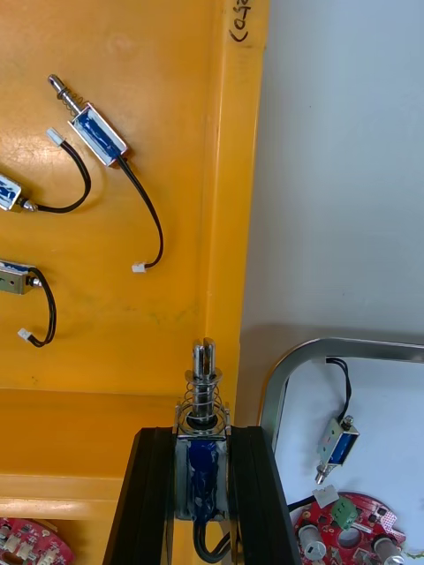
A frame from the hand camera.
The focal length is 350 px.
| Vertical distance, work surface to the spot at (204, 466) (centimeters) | 13.3 |
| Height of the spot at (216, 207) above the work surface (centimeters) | 6.7 |
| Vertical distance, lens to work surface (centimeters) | 21.1 |
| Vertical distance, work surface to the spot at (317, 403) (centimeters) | 0.0 |
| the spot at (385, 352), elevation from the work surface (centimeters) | 3.0 |
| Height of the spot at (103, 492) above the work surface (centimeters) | 6.5 |
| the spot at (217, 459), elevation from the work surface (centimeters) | 13.2 |
